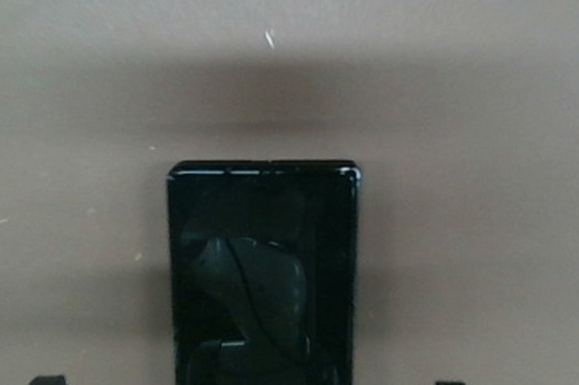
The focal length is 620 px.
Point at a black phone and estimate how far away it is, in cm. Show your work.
Location: (263, 231)
Endpoints: (175, 340), (352, 340)
Size in pixels = 352 − 175 = 177 px
True size ≈ 6.8 cm
Depth = focal length × true size / size in pixels = 620 × 6.8 / 177 = 23.8 cm
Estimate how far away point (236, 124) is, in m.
0.23
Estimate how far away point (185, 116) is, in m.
0.23
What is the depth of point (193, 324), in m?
0.24
